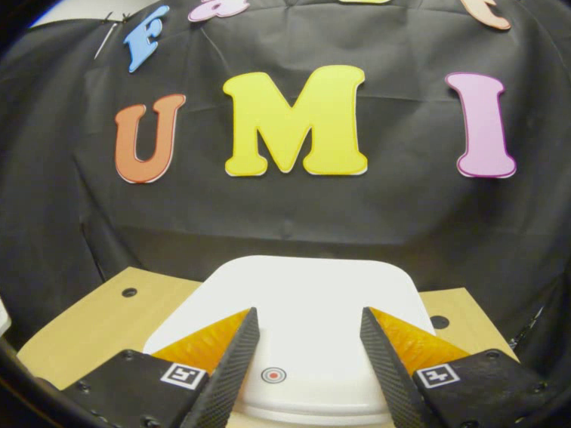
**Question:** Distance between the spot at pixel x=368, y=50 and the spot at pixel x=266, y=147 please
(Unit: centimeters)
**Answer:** 38.3

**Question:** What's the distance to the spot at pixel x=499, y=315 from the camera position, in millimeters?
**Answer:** 470

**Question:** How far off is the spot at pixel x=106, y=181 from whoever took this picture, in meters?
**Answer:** 0.686

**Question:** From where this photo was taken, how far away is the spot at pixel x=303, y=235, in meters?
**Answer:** 0.584

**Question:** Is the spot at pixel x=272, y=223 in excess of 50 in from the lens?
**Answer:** No

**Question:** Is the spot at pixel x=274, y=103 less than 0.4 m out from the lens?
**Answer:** No

